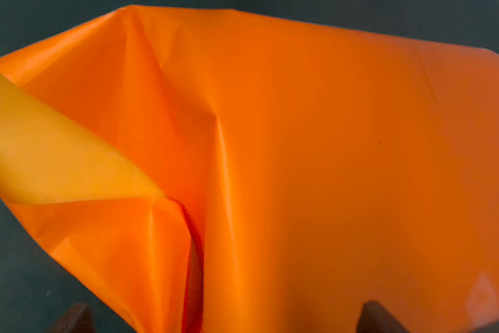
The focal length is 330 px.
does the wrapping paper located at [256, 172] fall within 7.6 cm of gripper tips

Yes.

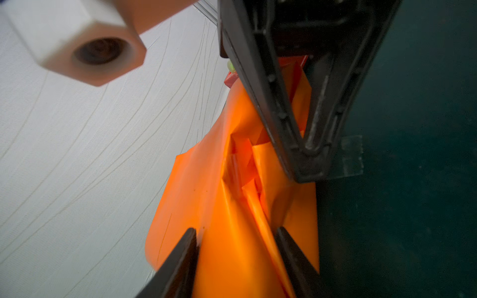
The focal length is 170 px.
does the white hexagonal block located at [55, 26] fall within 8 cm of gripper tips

No.

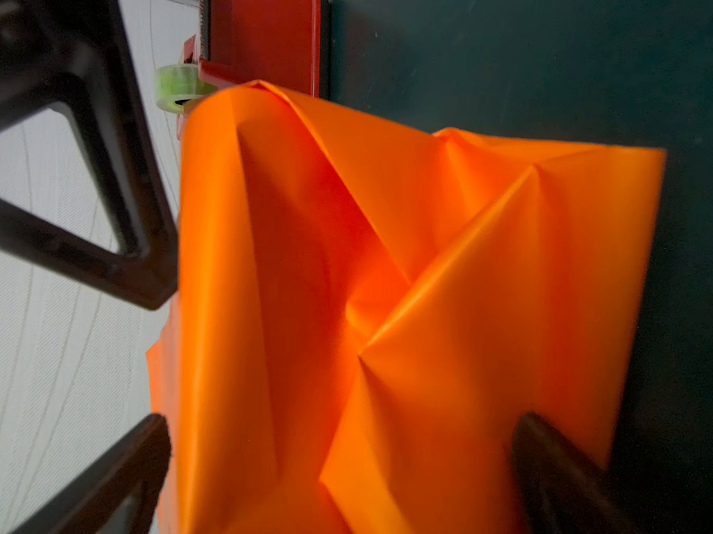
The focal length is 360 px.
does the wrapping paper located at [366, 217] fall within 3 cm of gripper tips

No.

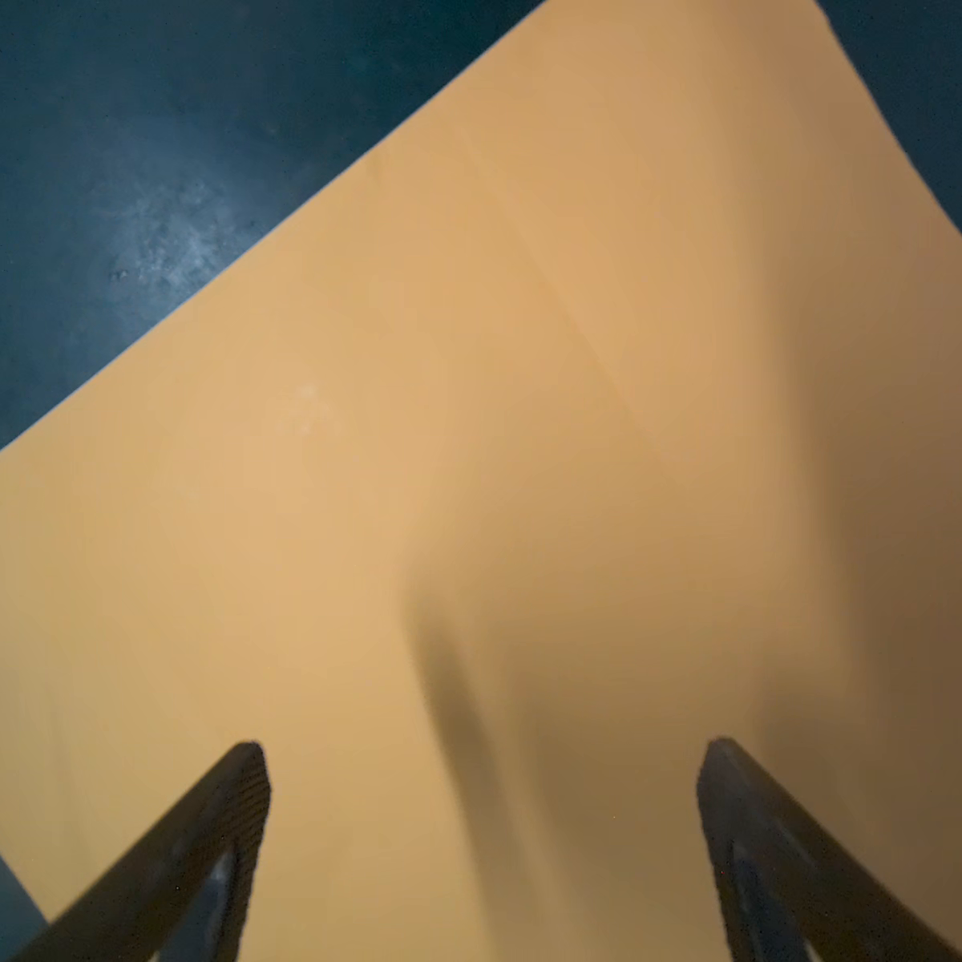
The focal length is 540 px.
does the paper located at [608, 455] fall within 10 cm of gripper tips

Yes.

